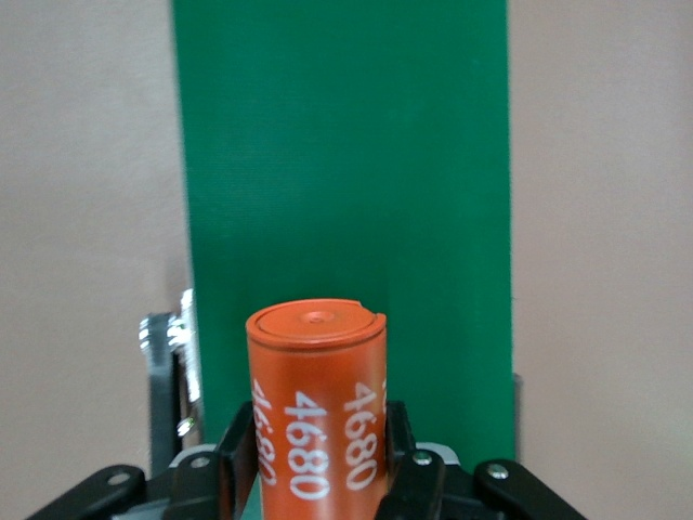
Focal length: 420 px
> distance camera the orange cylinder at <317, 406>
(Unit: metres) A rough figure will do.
~0.12 m
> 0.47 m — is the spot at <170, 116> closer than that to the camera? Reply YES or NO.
YES
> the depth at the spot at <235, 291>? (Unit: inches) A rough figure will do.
~7 in
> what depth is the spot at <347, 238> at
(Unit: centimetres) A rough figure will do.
~18 cm
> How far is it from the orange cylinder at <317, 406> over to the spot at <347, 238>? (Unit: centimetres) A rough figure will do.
~8 cm
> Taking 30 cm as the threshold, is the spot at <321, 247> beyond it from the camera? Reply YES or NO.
NO
